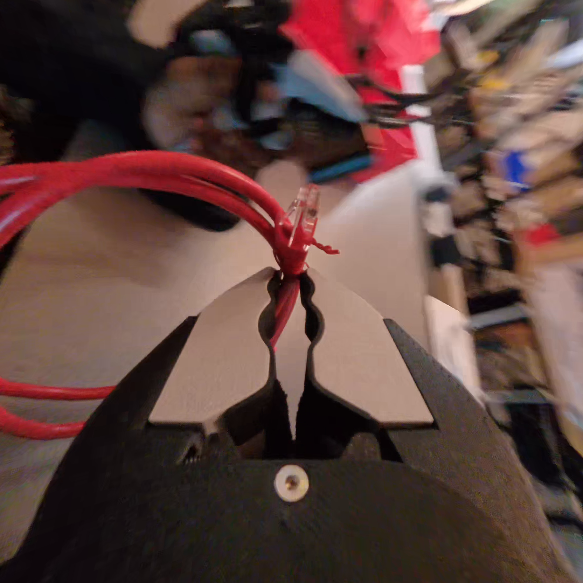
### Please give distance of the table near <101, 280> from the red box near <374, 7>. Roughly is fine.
about 35 inches

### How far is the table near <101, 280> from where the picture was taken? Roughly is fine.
about 8 inches

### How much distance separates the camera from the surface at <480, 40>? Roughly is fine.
about 171 inches

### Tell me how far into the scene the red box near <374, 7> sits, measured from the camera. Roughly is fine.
about 27 inches

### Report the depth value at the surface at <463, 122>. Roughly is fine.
about 82 inches

